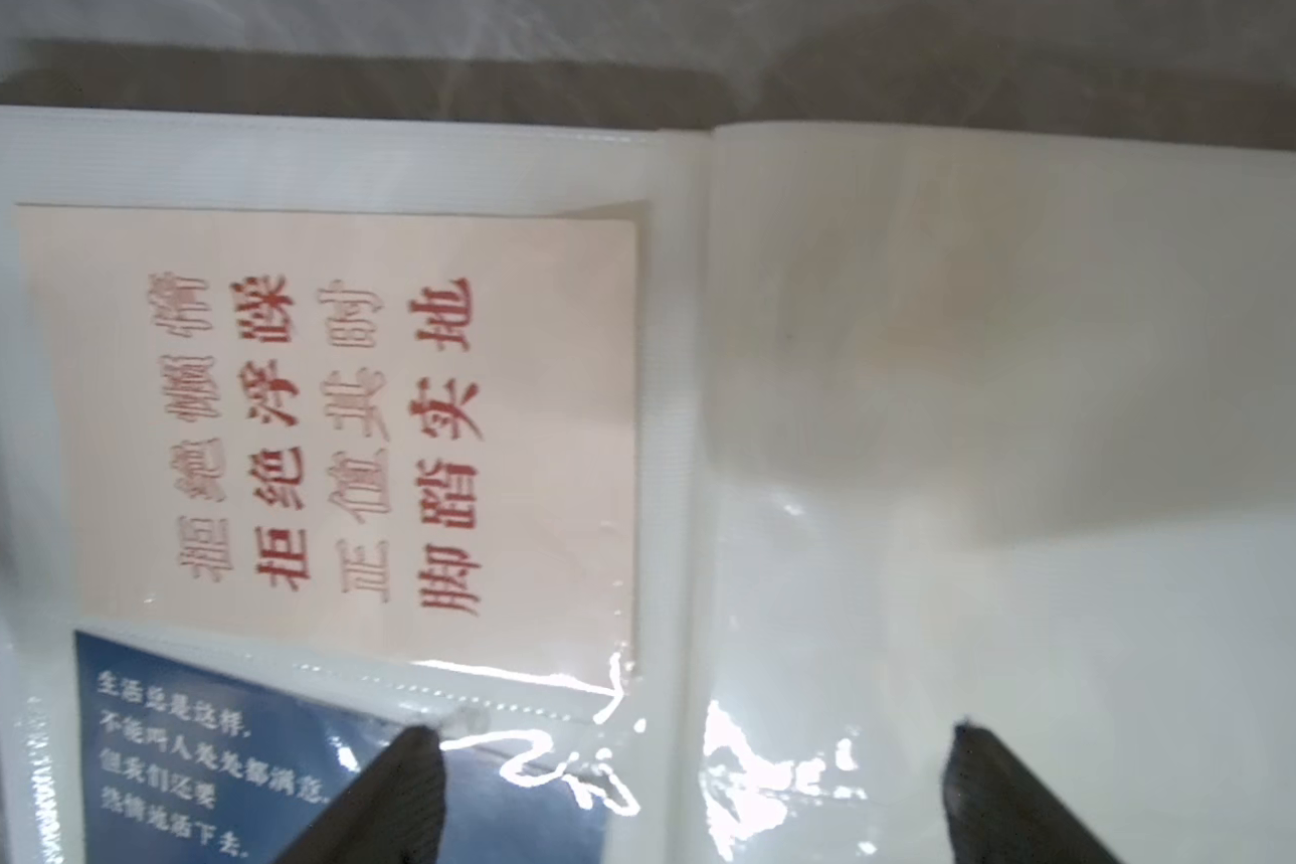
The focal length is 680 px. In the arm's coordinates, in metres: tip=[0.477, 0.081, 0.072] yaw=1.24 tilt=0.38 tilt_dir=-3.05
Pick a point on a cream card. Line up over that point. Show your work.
Cream card: at (343, 392)
Where the gripper would land: (733, 602)
Offset right in the picture: about -0.083 m
Offset up in the picture: about 0.041 m
Picture right, in the arm's axes = (cos(yaw), sin(yaw)) = (cos(1.24), sin(1.24)) = (0.325, 0.946)
Picture up, in the arm's axes = (-sin(yaw), cos(yaw)) = (-0.946, 0.325)
Move = offset right * picture right + offset up * picture up = -0.083 * (0.325, 0.946) + 0.041 * (-0.946, 0.325) = (-0.066, -0.065) m
Goal = tip + move = (0.477, 0.081) + (-0.066, -0.065) = (0.411, 0.016) m
Distance to move = sqrt((-0.066)^2 + (-0.065)^2) = 0.093 m
Lined up before moving (within 0.02 m)? 0.093 >= 0.02, so no
